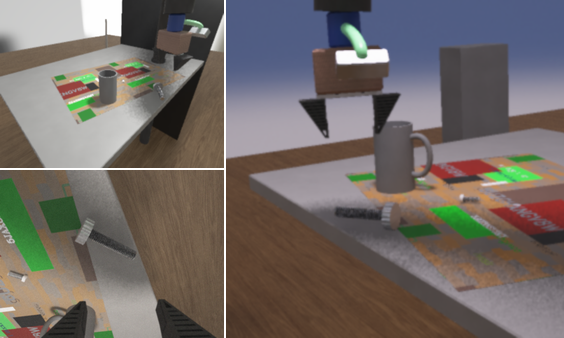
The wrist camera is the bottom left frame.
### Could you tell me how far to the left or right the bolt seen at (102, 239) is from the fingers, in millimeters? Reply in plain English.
In the left-right direction, the bolt seen at (102, 239) is displaced from the claw by 19 millimeters left.

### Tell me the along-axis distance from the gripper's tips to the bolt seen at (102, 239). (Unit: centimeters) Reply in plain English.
Projected onto the approach axis, the distance from the fingertips to the bolt seen at (102, 239) comes to 10.7 centimeters.

